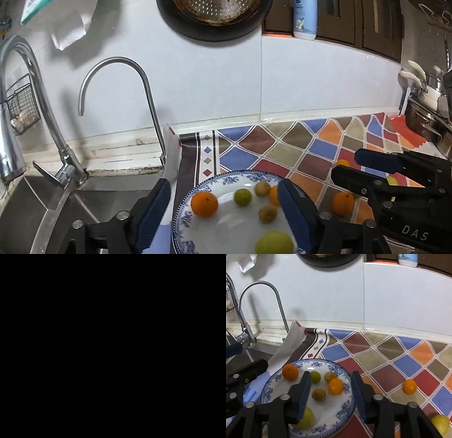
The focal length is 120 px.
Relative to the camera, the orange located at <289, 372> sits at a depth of 26.7 centimeters.
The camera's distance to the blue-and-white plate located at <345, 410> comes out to 20.7 centimeters.
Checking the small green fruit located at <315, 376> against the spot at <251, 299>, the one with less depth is the small green fruit located at <315, 376>.
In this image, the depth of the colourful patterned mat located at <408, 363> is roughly 30.4 centimeters.
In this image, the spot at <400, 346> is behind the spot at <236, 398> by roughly 27.1 centimeters.
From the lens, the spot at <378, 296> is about 31.0 centimeters away.
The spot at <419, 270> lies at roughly 22.4 centimeters from the camera.
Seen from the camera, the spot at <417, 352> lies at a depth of 31.9 centimeters.
